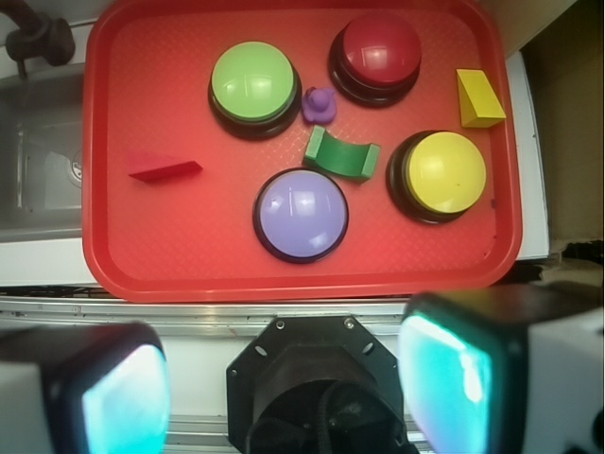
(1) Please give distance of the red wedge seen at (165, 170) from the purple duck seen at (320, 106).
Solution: 6.0 inches
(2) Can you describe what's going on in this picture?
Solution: A red tray holds several round, domed buttons in different colours, along with a few small blocks and a little purple figure. Part of a grey sink and a tap show on the left. Two blurry gripper fingers with a bluish-green glow reach in from the bottom corners.
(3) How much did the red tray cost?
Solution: The photo doesn't show what the tray cost.
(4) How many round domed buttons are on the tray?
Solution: Four buttons.
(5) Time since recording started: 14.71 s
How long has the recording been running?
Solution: It has been running for 14.71 s.
